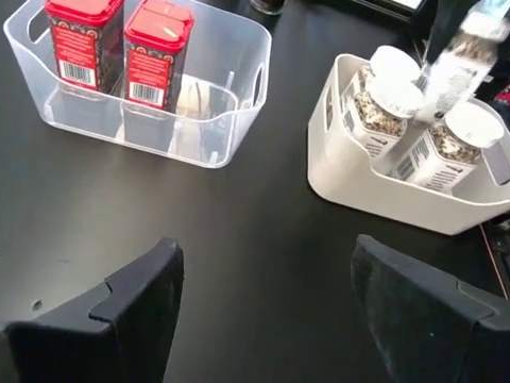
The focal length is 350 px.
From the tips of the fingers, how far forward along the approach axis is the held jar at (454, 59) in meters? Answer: 0.237 m
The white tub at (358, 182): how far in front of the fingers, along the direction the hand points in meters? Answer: 0.194 m
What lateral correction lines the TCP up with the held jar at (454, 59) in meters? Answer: 0.189 m right
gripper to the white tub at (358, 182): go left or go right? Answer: right
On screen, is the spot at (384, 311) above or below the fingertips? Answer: below
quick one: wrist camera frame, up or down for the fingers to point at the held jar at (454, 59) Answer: up
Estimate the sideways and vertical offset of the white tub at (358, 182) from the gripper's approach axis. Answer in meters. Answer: 0.099 m right, then 0.038 m down
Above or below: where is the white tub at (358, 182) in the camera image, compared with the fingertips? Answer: above
